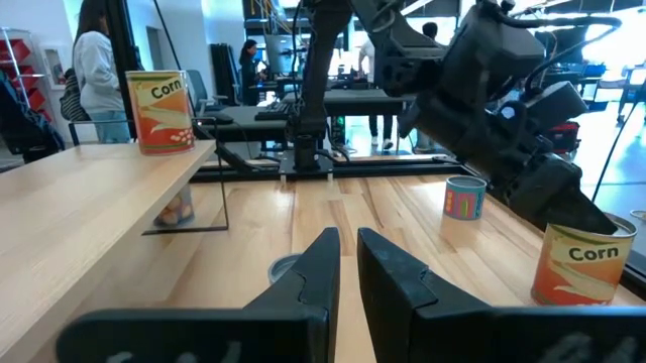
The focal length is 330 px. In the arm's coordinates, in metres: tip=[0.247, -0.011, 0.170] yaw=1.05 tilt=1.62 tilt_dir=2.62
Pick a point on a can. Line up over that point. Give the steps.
Can: at (583, 256)
Going straight down, the gripper lands: below the image
Offset right in the image ≈ 0.239 m
Offset up in the image ≈ 0.175 m
Image right, in the arm's axes = (cos(yaw), sin(yaw)) = (cos(1.05), sin(1.05)) = (0.498, 0.867)
Image up, in the arm's axes = (-sin(yaw), cos(yaw)) = (-0.867, 0.498)
Move = offset right × image right + offset up × image up = 0.239 × (0.498, 0.867) + 0.175 × (-0.867, 0.498) = (-0.033, 0.294) m
Goal = tip + move = (0.247, -0.011) + (-0.033, 0.294) = (0.214, 0.283) m
Distance to move = √((-0.033)² + 0.294²) = 0.296 m
Lined up before the move (within 0.02 m)? 0.296 ≥ 0.02, so no
